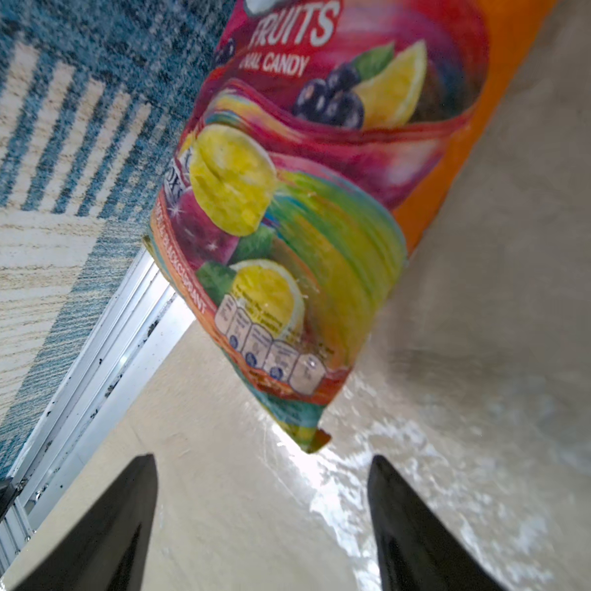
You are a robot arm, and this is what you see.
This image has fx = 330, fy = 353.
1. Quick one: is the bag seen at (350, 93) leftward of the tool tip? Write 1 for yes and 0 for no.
0
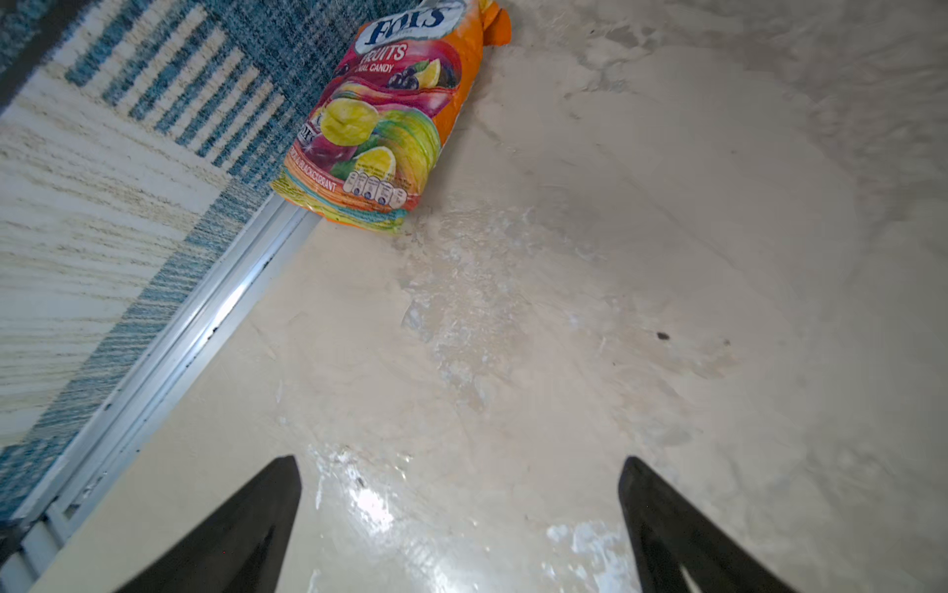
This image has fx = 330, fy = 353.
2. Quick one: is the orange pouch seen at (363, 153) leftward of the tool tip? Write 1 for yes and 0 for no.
1
